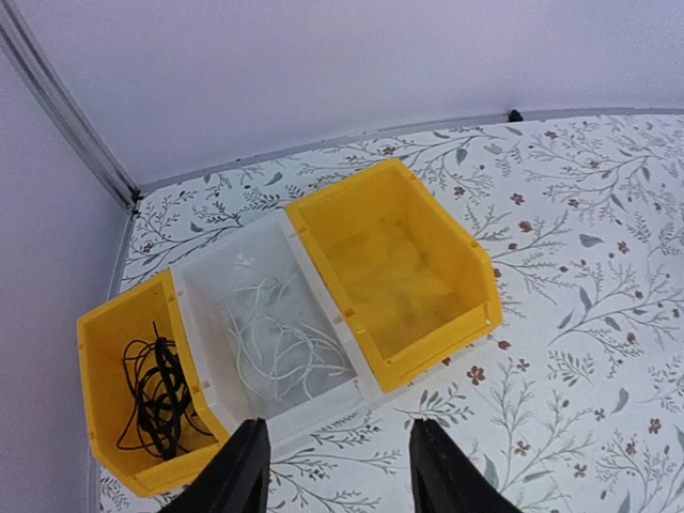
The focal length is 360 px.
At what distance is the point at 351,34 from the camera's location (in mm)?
378

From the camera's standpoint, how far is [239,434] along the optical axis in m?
0.081

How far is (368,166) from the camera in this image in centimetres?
44.9

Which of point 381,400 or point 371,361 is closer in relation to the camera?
point 371,361

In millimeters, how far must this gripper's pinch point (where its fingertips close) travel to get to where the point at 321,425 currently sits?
193

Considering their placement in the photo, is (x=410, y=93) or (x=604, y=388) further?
(x=410, y=93)

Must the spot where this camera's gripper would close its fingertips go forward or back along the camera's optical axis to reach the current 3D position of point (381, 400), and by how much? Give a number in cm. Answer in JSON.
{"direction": "forward", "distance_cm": 20.4}

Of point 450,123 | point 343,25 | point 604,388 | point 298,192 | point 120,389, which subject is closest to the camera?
point 604,388

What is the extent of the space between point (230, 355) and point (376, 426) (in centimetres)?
15.0

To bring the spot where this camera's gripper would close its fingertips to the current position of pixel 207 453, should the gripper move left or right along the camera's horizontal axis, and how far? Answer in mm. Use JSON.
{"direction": "left", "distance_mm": 105}

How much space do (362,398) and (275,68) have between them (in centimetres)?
37.8

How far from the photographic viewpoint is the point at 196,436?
295 mm

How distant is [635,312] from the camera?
289 millimetres

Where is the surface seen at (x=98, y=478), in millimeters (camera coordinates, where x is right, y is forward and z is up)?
(-260, 282, -245)

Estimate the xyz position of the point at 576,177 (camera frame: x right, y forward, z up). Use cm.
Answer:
(30.2, 39.0, 9.4)

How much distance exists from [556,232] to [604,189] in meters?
0.113

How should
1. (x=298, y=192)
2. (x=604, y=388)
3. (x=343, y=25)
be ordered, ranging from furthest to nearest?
(x=298, y=192)
(x=343, y=25)
(x=604, y=388)

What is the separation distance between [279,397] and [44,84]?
0.473m

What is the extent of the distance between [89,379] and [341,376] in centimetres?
23.1

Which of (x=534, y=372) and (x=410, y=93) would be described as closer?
(x=534, y=372)

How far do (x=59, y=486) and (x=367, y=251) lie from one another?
0.452 metres

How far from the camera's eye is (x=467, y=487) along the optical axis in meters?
0.058

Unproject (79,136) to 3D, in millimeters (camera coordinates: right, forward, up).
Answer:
(-363, 405, 162)

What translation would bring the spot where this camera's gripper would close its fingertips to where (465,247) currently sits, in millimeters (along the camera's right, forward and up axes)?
(101, 186, 55)

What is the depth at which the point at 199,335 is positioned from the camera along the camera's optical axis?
0.273m

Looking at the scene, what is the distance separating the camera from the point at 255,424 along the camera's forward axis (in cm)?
8.7

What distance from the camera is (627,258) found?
321 mm
